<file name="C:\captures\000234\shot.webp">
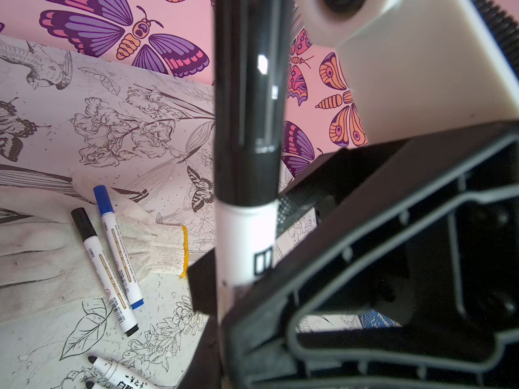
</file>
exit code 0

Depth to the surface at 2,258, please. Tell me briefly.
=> The depth of the surface at 2,258 is 17.7 cm.
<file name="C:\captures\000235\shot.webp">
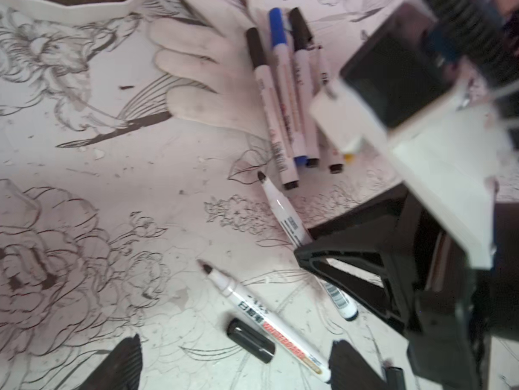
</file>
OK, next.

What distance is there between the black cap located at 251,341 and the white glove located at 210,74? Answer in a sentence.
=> The black cap located at 251,341 and the white glove located at 210,74 are 18.9 cm apart.
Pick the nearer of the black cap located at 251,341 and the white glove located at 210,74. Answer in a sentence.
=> Of the black cap located at 251,341 and the white glove located at 210,74, the lower depth value goes to the black cap.
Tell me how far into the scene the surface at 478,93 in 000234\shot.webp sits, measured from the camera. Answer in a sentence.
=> Along the camera's viewing axis, the surface at 478,93 in 000234\shot.webp is 7.5 cm out.
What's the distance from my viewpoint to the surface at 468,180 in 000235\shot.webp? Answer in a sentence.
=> The distance between the camera and the surface at 468,180 in 000235\shot.webp comes out to 11.7 cm.
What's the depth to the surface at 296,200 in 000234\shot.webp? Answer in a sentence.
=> The estimated depth of the surface at 296,200 in 000234\shot.webp from the camera is 8.3 cm.
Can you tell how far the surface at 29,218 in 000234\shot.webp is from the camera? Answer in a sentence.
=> By my estimate, the surface at 29,218 in 000234\shot.webp is 20.7 cm from the camera.
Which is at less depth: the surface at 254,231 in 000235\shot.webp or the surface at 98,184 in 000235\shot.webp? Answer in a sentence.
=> For the surface at 254,231 in 000235\shot.webp versus the surface at 98,184 in 000235\shot.webp, closer to the camera is the surface at 98,184 in 000235\shot.webp.
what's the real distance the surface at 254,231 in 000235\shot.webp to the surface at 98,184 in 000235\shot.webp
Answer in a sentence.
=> The estimated distance from the surface at 98,184 in 000235\shot.webp to the surface at 254,231 in 000235\shot.webp is 11.7 cm.
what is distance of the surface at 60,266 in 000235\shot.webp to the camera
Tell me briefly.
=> The surface at 60,266 in 000235\shot.webp sits 15.7 cm from the camera.
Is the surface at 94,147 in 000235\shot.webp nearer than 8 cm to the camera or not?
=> no
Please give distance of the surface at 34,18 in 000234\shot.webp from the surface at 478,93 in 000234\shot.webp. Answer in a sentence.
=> In the real scene, the surface at 34,18 in 000234\shot.webp and the surface at 478,93 in 000234\shot.webp are separated by 51.3 cm, point to point.
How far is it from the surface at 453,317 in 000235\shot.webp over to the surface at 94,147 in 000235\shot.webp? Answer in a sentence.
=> In the real scene, the surface at 453,317 in 000235\shot.webp and the surface at 94,147 in 000235\shot.webp are separated by 20.3 cm, point to point.
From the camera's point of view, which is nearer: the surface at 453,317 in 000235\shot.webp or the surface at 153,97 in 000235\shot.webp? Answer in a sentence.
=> When the surface at 453,317 in 000235\shot.webp and the surface at 153,97 in 000235\shot.webp are compared by distance to the camera, the closer is the surface at 453,317 in 000235\shot.webp.
